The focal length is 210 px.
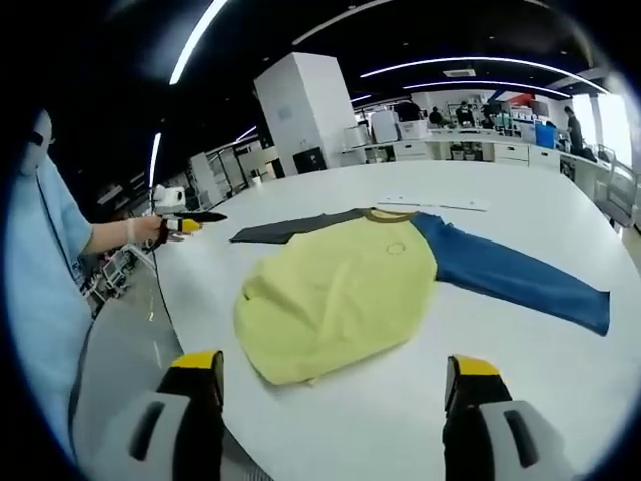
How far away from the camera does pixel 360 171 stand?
100.1 cm

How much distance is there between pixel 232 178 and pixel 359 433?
6335 mm

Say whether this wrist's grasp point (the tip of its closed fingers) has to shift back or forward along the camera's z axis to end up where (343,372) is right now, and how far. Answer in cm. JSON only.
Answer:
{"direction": "forward", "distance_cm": 6.9}

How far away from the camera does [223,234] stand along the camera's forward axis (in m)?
0.763

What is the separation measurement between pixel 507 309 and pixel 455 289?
7.9cm

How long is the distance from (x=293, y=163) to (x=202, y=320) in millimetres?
3129

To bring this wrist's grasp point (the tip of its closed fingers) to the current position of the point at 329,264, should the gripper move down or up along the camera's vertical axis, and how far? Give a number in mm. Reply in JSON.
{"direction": "up", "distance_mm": 42}

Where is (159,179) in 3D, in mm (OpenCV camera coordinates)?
(-4563, -2039, 3968)

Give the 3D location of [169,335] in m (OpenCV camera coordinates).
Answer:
(-0.334, 0.163, 0.321)

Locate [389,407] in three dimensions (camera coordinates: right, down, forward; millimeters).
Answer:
(52, 136, 150)

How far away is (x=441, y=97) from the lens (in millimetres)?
4114

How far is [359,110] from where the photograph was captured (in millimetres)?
4752

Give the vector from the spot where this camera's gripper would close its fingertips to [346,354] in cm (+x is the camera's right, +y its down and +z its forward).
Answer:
(0.5, 5.0, 8.3)

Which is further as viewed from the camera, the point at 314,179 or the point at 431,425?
the point at 314,179

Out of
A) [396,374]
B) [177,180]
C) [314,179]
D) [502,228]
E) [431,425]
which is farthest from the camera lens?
[177,180]

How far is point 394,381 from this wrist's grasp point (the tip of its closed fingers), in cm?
9.3

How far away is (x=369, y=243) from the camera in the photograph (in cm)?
39.2

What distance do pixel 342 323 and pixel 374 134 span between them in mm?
2606

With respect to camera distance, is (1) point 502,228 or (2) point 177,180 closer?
(1) point 502,228

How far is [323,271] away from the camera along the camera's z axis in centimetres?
35.6

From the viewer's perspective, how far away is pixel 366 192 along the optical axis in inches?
26.29

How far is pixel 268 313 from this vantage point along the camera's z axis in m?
0.301

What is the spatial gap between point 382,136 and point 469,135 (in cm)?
112.9

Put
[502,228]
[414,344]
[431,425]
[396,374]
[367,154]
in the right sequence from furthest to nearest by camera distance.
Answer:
[367,154], [502,228], [414,344], [396,374], [431,425]

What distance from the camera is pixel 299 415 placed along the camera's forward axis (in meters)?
0.164

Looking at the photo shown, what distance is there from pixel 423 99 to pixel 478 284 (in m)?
6.755
